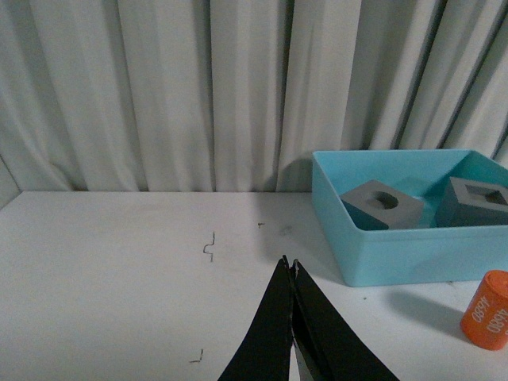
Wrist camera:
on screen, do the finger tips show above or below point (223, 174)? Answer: The finger tips appear below point (223, 174) in the picture.
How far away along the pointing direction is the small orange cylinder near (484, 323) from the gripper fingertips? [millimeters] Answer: Still 152 millimeters.
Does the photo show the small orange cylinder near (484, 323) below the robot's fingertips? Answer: Yes.
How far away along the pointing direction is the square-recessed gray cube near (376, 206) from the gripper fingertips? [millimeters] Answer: Still 321 millimeters.
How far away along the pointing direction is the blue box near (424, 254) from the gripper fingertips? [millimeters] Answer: Still 234 millimeters.
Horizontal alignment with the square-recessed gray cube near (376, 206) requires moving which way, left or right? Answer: From what I can see, right.
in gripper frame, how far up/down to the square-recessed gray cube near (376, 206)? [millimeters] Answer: Move the gripper 181 millimeters down.
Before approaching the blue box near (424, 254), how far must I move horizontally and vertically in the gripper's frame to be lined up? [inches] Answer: Go 8.3 inches to the right and 7.8 inches down.
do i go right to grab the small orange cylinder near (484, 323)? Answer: yes
